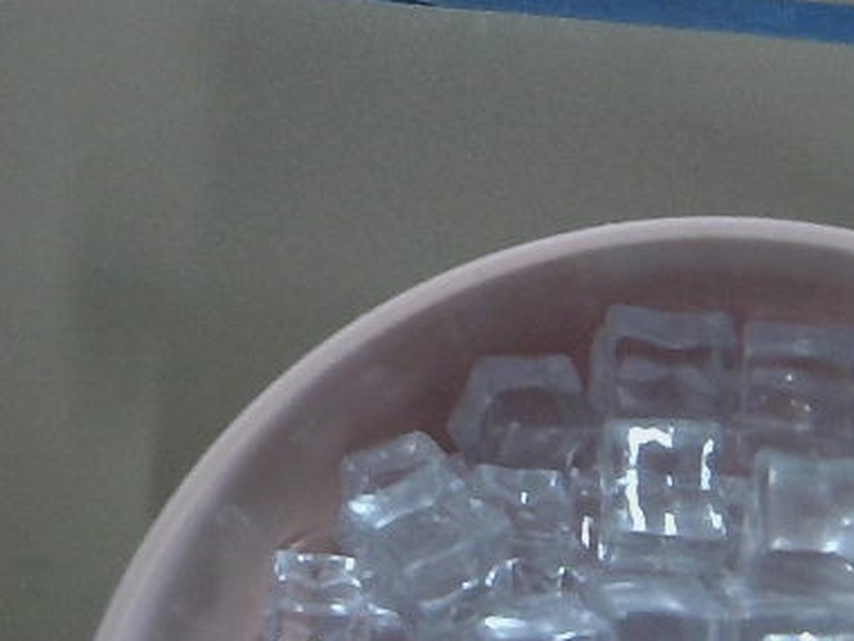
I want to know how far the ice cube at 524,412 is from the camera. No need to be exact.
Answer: That's 21 cm.
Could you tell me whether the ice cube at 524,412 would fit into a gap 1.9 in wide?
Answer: Yes
